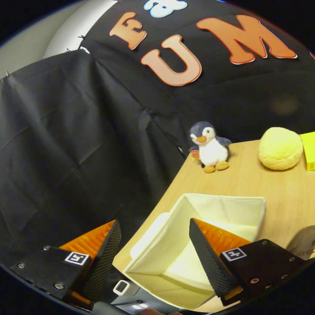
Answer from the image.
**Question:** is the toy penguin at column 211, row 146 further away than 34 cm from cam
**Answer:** yes

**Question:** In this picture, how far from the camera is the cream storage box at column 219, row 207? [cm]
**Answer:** 26.9 cm

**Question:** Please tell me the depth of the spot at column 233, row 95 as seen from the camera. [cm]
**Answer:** 54.4 cm

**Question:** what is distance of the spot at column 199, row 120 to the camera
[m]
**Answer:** 0.801 m

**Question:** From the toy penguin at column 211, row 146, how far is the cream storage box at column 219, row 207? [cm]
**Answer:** 31.4 cm

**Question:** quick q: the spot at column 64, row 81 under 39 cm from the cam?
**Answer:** no

